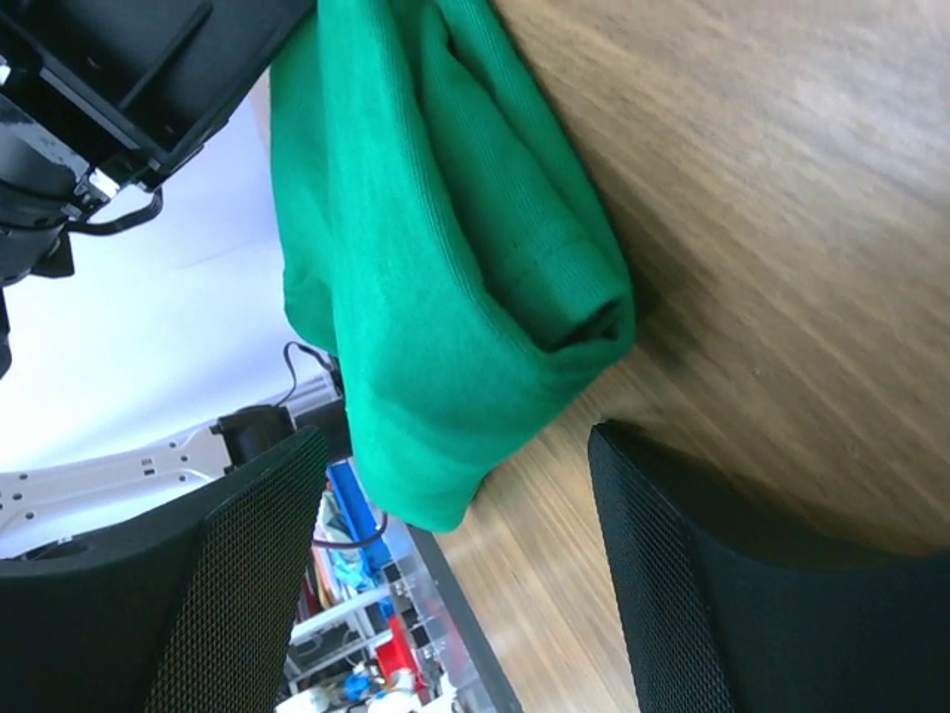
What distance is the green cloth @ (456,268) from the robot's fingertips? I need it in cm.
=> From the fingertips, the distance to the green cloth @ (456,268) comes to 5.3 centimetres.
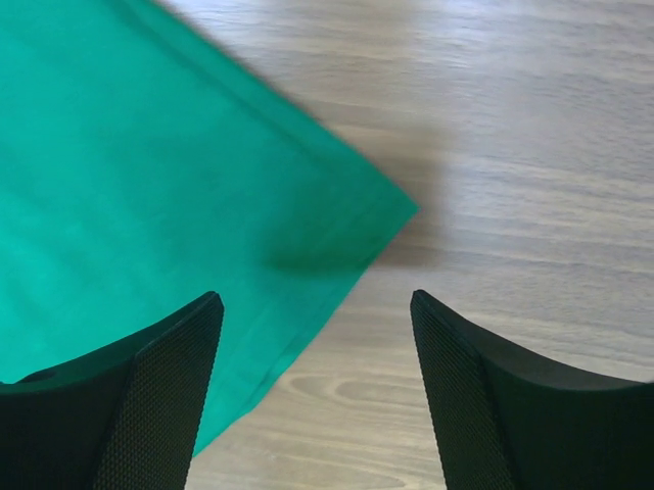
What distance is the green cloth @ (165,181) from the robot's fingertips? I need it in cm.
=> From the fingertips, the distance to the green cloth @ (165,181) comes to 7.5 centimetres.
